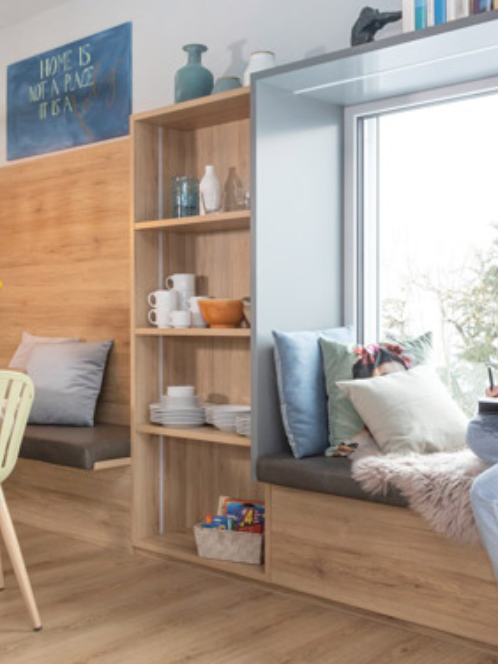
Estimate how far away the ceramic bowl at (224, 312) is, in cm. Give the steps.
Edges: (200, 312), (244, 312)
True size ≈ 17.2 cm
Size in the image = 244 − 200 = 44 px
Focal length ≈ 880 px
Depth = focal length × true size / size in the image = 880 × 17.2 / 44 = 344.0 cm
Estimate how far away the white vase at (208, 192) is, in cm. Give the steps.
Edges: (208, 164), (211, 213)
True size ≈ 19.7 cm
Size in the image = √((211 − 208)² + (213 − 164)²) = 49 px
Depth = focal length × true size / size in the image = 880 × 19.7 / 49 = 353.8 cm
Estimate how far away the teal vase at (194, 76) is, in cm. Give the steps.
Edges: (193, 42), (193, 99)
True size ≈ 22.8 cm
Size in the image = 99 − 42 = 57 px
Depth = focal length × true size / size in the image = 880 × 22.8 / 57 = 352.0 cm
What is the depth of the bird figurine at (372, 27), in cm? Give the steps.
Edges: (352, 46), (399, 10)
True size ≈ 19.9 cm
Size in the image = √((399 − 352)² + (46 − 10)²) = 59 px
Depth = focal length × true size / size in the image = 880 × 19.9 / 59 = 296.8 cm
